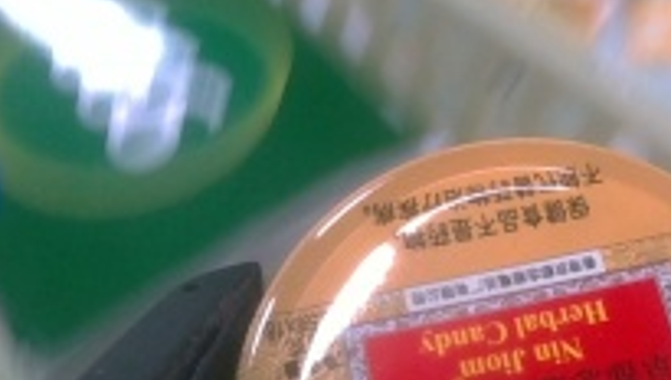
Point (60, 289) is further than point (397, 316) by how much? My estimate is 4.7 cm.
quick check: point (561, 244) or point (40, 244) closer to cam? Point (561, 244), it seems.
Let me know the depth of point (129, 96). 13.3 cm, roughly.
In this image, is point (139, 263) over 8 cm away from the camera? Yes
